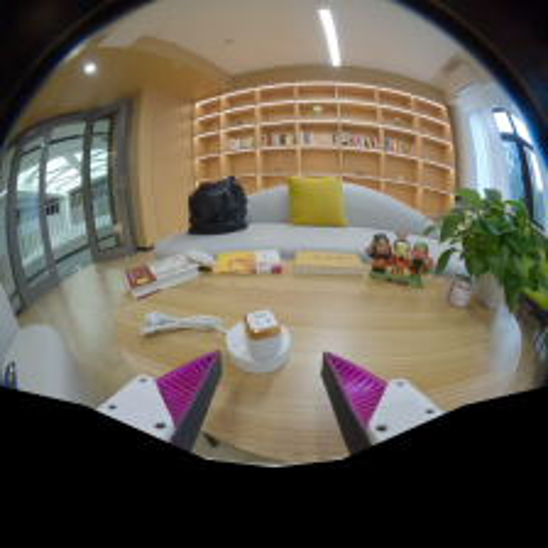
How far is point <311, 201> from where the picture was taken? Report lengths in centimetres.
Approximately 137.1cm
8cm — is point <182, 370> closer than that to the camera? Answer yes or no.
No
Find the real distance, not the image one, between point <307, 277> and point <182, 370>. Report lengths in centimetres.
Approximately 49.5cm
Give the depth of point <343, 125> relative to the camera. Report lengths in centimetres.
Approximately 219.3cm
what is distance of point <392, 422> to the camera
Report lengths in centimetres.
Approximately 6.2cm
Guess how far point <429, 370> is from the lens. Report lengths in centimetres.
Approximately 25.0cm
